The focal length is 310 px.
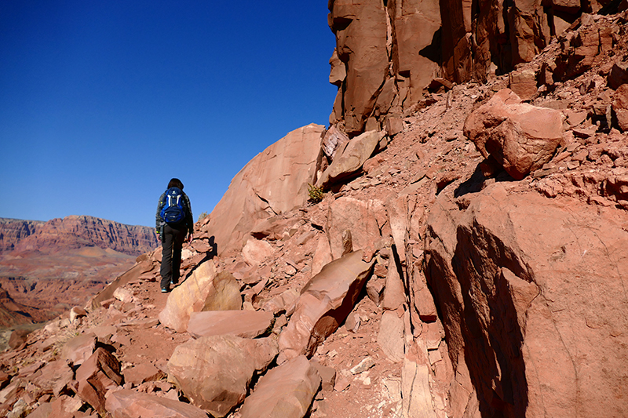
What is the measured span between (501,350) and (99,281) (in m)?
54.8

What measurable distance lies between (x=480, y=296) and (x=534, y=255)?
0.66 m

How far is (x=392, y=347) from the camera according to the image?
3.74m

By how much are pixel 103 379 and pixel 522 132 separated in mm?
5450

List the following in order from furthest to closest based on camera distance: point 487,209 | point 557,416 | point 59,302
point 59,302
point 487,209
point 557,416

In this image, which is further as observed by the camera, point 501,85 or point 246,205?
point 246,205

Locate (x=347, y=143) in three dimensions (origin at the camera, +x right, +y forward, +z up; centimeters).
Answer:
(95, 895, 186)

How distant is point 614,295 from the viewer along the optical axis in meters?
1.83

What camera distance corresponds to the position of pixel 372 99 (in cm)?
1106

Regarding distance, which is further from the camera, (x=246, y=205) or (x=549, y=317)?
(x=246, y=205)

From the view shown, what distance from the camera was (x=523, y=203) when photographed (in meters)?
2.37

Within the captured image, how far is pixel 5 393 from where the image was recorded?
4.49 metres

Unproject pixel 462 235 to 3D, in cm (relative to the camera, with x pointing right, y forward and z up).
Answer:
(135, 285, -24)

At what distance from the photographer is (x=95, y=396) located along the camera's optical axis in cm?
389

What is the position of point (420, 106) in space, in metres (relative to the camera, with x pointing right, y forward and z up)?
(3.32, 9.80, 3.21)

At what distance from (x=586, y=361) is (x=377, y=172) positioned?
5856 mm

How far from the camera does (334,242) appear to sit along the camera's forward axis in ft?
18.5

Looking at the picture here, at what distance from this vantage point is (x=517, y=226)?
2.22 m

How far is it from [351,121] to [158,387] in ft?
32.5

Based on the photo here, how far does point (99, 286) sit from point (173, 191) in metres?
44.9

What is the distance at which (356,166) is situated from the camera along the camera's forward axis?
7.89 meters

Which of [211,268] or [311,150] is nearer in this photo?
[211,268]

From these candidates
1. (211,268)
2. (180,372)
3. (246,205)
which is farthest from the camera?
(246,205)
